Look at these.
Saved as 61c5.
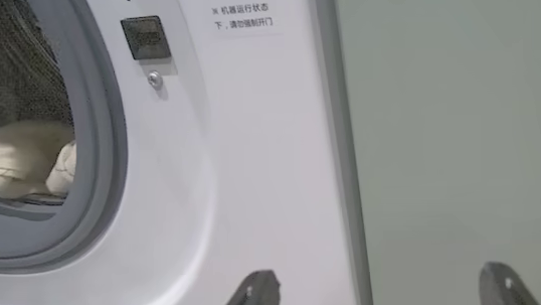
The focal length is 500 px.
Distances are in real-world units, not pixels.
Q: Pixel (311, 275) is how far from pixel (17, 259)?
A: Close to 10.1 inches.
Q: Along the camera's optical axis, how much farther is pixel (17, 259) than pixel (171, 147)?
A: 4.3 inches farther.
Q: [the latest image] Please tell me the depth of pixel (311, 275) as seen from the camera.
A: Close to 12.8 inches.
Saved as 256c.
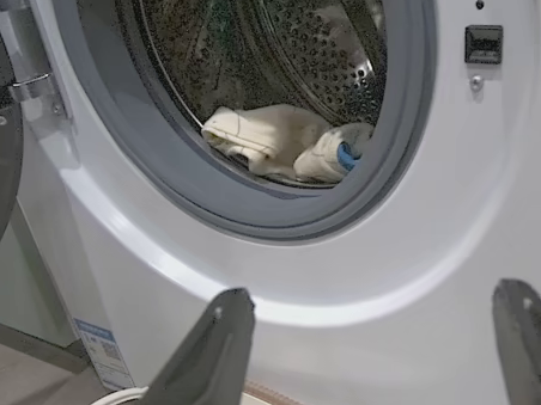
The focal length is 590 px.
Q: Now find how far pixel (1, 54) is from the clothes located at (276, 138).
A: Looks like 9.4 inches.
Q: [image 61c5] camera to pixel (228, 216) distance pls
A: Pixel (228, 216) sits about 12.6 inches away.
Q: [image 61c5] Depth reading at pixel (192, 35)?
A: 10.5 inches from the camera.
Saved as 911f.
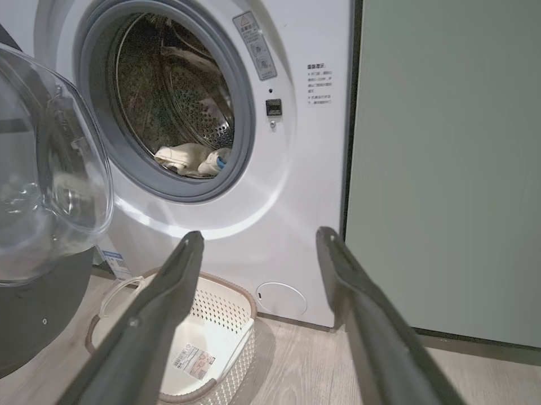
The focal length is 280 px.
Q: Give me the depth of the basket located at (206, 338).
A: The depth is 24.0 inches.
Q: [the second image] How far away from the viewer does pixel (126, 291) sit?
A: Pixel (126, 291) sits about 25.6 inches away.
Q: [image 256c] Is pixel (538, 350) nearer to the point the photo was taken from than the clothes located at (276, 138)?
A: yes
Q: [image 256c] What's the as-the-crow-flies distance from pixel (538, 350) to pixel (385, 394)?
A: They're about 17.8 inches apart.
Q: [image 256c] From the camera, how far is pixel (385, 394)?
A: About 19.8 inches.
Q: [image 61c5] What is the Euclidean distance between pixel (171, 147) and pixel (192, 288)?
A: About 4.2 inches.
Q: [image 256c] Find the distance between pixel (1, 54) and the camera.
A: 21.1 inches, roughly.
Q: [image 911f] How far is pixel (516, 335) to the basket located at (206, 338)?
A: roughly 23.3 inches
